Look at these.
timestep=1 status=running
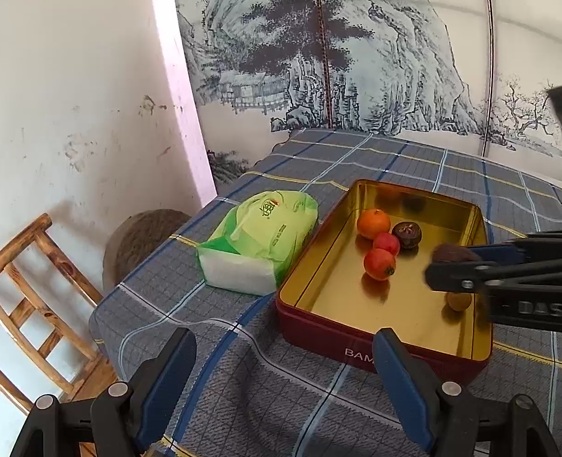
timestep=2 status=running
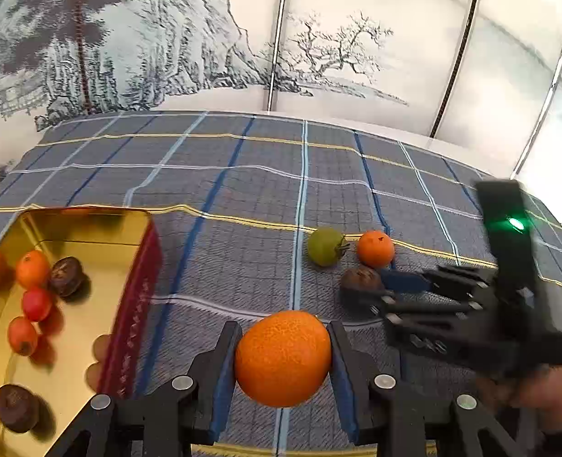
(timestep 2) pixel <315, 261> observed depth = 25.7 centimetres.
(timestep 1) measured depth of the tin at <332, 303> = 26.5 centimetres.
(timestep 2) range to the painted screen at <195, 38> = 53.8 centimetres.
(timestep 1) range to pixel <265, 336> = 22.3 centimetres.
